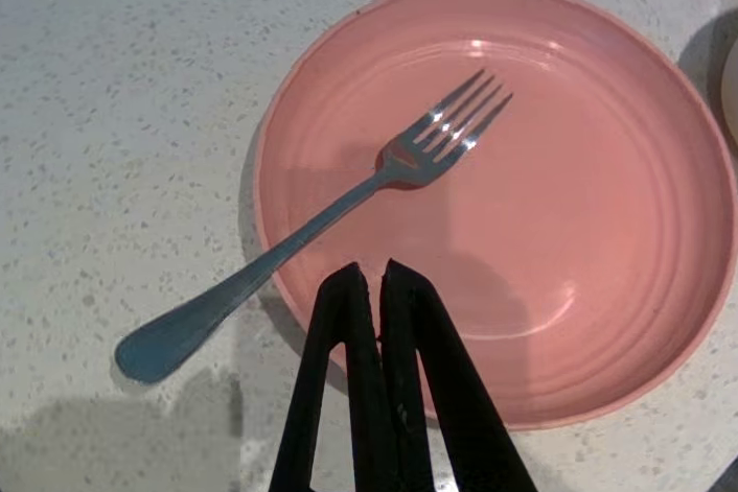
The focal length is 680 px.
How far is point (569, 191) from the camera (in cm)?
28.8
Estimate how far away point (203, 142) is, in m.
0.304
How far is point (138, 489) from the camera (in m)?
0.267
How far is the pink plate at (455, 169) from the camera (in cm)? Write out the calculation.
Actual span ≈ 19.3 cm
Edge pixels: (282, 86), (723, 299)
Span in the image = √((723 - 282)² + (299 - 86)²) = 490 px
Distance = focal length · actual span / span in the image = 680 · 19.3 / 490 = 26.8 cm
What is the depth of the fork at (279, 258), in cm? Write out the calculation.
Actual span ≈ 20.4 cm
Edge pixels: (123, 376), (504, 90)
Span in the image = √((504 - 123)² + (376 - 90)²) = 476 px
Distance = focal length · actual span / span in the image = 680 · 20.4 / 476 = 29.1 cm
